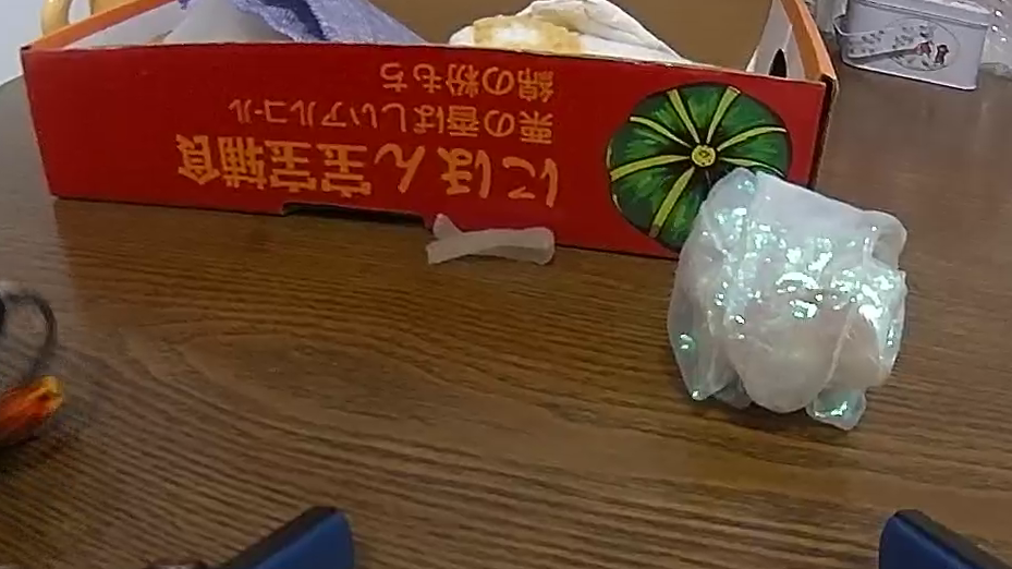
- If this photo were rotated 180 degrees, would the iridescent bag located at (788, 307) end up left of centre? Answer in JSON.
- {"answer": "yes"}
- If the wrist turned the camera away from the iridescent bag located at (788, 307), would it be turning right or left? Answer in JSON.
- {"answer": "left"}
